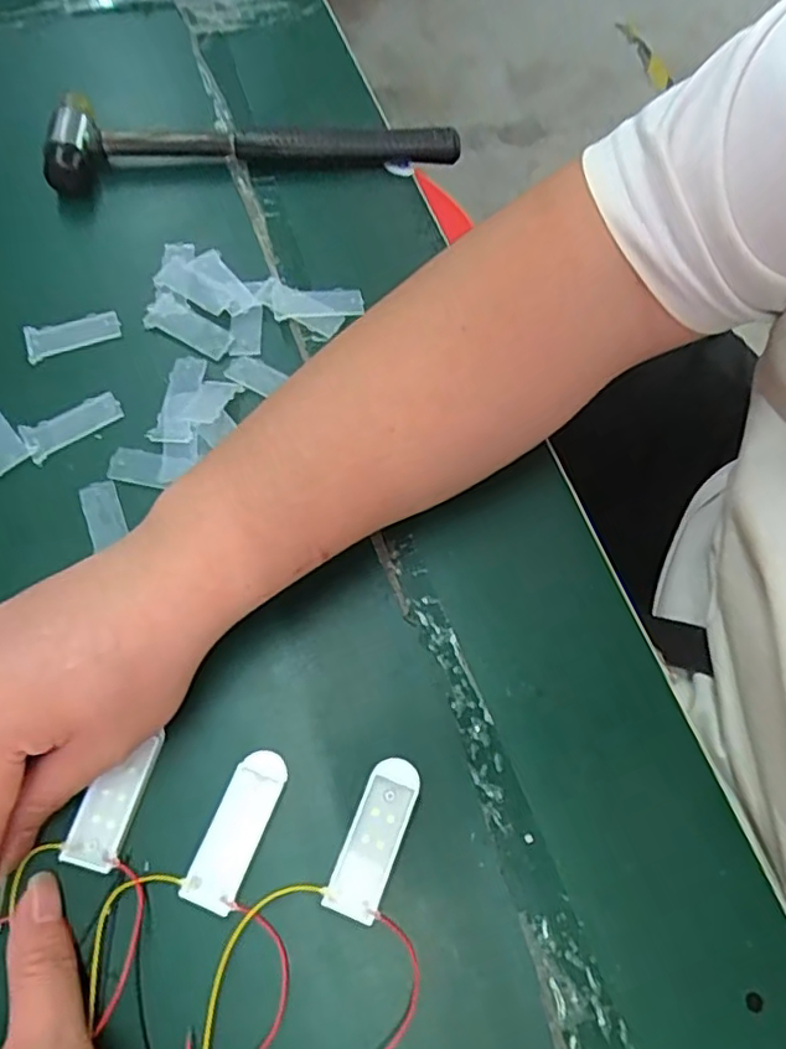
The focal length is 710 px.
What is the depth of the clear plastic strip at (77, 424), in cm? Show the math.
Edges: (26, 447), (120, 404)
True size parallel to the image plane ≈ 5.1 cm
Size in the image = √((120 - 26)² + (447 - 404)²) = 103 px
Distance from the camera = focal length · true size / size in the image = 710 · 5.1 / 103 = 35.2 cm
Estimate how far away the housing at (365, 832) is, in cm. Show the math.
Edges: (405, 759), (346, 917)
True size parallel to the image plane ≈ 6.5 cm
Size in the image = √((405 - 346)² + (917 - 759)²) = 169 px
Distance from the camera = focal length · true size / size in the image = 710 · 6.5 / 169 = 27.3 cm
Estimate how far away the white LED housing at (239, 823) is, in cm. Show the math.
Edges: (274, 752), (201, 908)
True size parallel to the image plane ≈ 6.7 cm
Size in the image = √((274 - 201)² + (908 - 752)²) = 172 px
Distance from the camera = focal length · true size / size in the image = 710 · 6.7 / 172 = 27.7 cm
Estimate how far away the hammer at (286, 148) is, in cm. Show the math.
Edges: (44, 145), (459, 145)
True size parallel to the image plane ≈ 24.5 cm
Size in the image = 459 - 44 = 415 px
Distance from the camera = focal length · true size / size in the image = 710 · 24.5 / 415 = 41.9 cm
